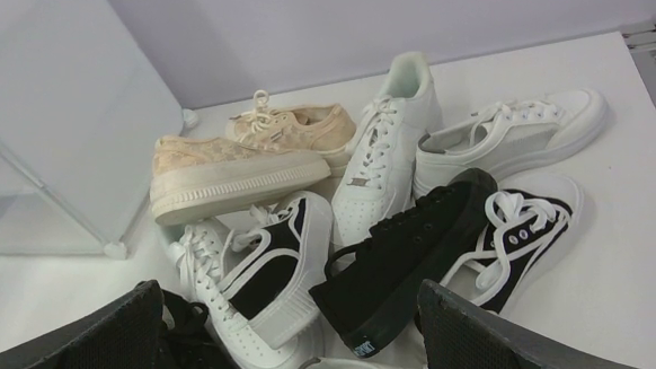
If a robot told to pick up whichever of the beige shoe seen at (x=211, y=177) or the white shoe seen at (x=510, y=138) is on the right grabbed the wrong one, which did it grab?
1. the beige shoe
2. the white shoe
1.
If the white shoe seen at (x=510, y=138) were moved across to the opposite side of the gripper, which way would it go in the image, left or right?
1. right
2. left
2.
If the image is given a quarter turn clockwise, would the beige shoe seen at (x=211, y=177) end up above or below the black shoe seen at (x=366, y=301)?
1. below
2. above
2.
Suppose the photo is turned upside down. Does the black shoe seen at (x=366, y=301) end up nearer the bottom than the white shoe seen at (x=510, y=138)?
1. yes
2. no
2.
If this photo were flipped upside down, would the white shoe seen at (x=510, y=138) appear below the black shoe seen at (x=366, y=301)?
1. no
2. yes
2.
